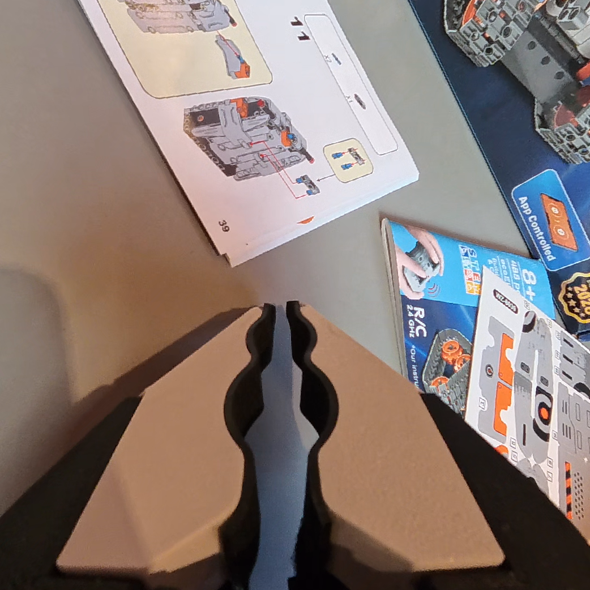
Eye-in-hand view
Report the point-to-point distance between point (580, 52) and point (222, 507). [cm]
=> 26.0cm
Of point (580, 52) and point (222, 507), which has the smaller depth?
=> point (222, 507)
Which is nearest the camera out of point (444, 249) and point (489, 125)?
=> point (444, 249)
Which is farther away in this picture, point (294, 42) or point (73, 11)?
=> point (294, 42)
